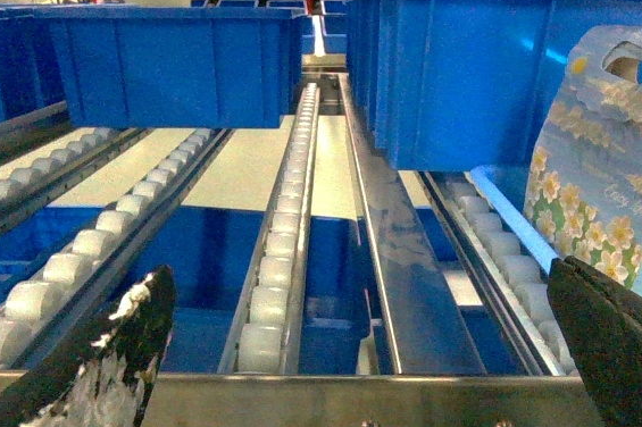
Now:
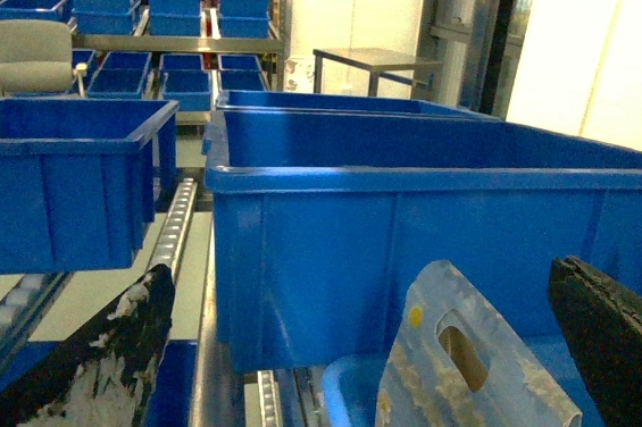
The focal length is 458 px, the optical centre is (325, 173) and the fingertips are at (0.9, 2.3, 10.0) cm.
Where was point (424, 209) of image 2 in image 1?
[573, 24]
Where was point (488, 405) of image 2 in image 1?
out of view
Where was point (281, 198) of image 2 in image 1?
[445, 0]
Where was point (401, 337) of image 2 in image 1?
[562, 91]
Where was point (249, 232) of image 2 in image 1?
[415, 34]
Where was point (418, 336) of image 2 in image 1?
[582, 77]
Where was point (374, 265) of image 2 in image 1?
[523, 77]
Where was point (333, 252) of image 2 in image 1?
[487, 59]
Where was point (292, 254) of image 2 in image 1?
[451, 59]
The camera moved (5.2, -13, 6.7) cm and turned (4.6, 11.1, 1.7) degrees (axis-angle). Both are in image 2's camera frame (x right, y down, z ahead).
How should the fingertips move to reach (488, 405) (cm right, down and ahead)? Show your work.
Same point in image 1: out of view, so can't triangulate
Estimated depth ≈ 19.0 cm
Right of the camera ≈ 6.8 cm
Down from the camera ≈ 9.8 cm
From the fingertips = (right, down, depth) − fingertips = (6.8, 9.8, 19.0) − (0.9, 2.3, 10.0) = (5.9, 7.5, 9.0) cm
Between the fingers? no
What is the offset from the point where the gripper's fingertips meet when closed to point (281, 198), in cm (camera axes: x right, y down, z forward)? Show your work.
Same point in image 1: (445, 0)
Lens distortion: small
Without the rotation = (445, 0) rotated by (-4.6, -11.1, -1.7) degrees = (347, 43)
Disparity in y = 43 − 198 = -155 px
Pixels from centre = 43 − 173 = -130 px
Depth = (focal length × move down − pixels from centre × move ahead) ÷ disparity = (458 × (-13) − (-130) × 6.7) ÷ (-155) = (-5954 − (-871)) ÷ (-155) = -5083 ÷ (-155) = 32.8 cm
Right of the camera = (x − centre x) × depth ÷ focal length = (281 − 325) × 32.8 ÷ 458 = -3.2 cm
Down from the camera = (y − centre y) × depth ÷ focal length = (198 − 173) × 32.8 ÷ 458 = 1.8 cm
From the fingertips = (right, down, depth) − fingertips = (-3.2, 1.8, 32.8) − (0.9, 2.3, 10.0) = (-4.1, -0.5, 22.8) cm
Between the fingers? no
